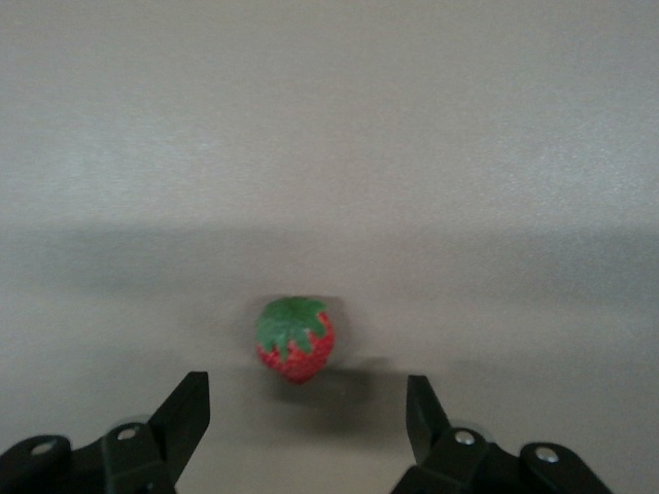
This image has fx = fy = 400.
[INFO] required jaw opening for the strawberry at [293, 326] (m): 0.03
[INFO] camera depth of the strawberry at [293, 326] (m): 0.15
